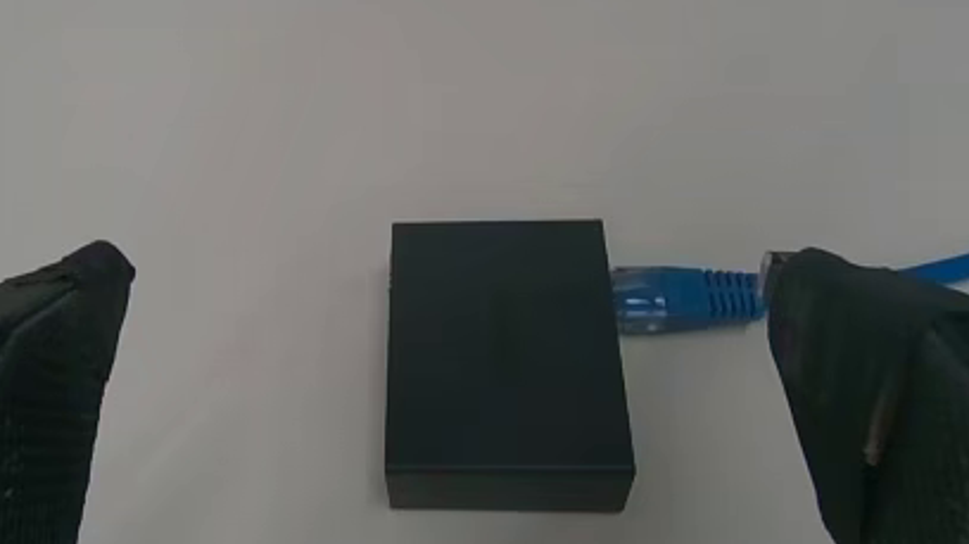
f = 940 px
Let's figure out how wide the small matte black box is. 43mm
